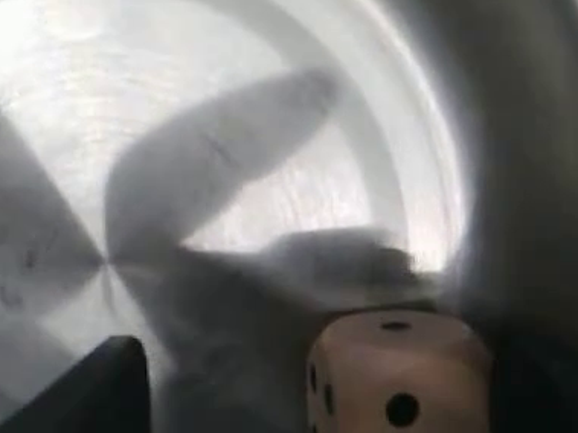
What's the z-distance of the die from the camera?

119mm.

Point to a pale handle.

This photo doesn't show any pale handle.

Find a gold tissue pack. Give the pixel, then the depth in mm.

I can't tell, because I don't see any gold tissue pack.

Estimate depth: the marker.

I don't see any marker in this image.

